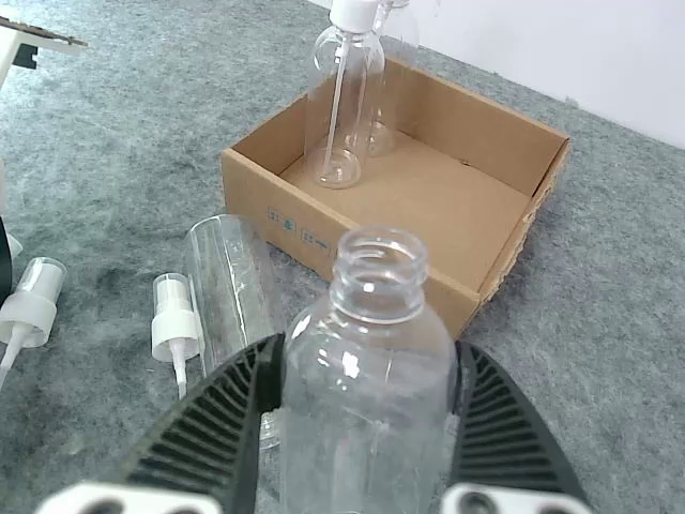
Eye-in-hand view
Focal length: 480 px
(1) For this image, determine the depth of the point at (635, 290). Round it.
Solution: 37 cm
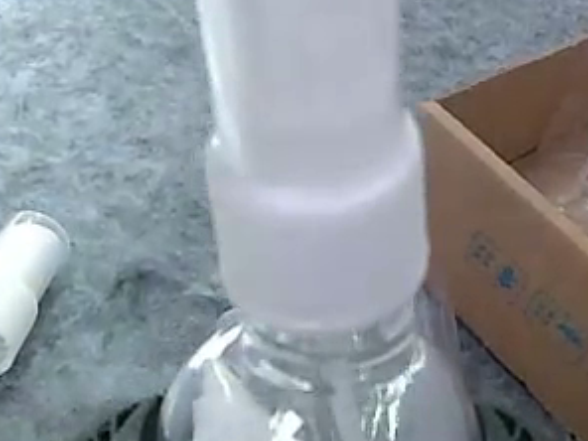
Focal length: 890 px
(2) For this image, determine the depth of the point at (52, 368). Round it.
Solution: 22 cm
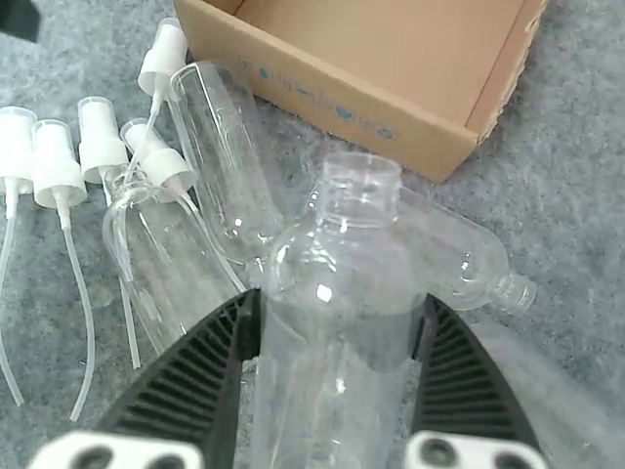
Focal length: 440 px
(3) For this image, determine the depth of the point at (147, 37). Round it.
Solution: 26 cm
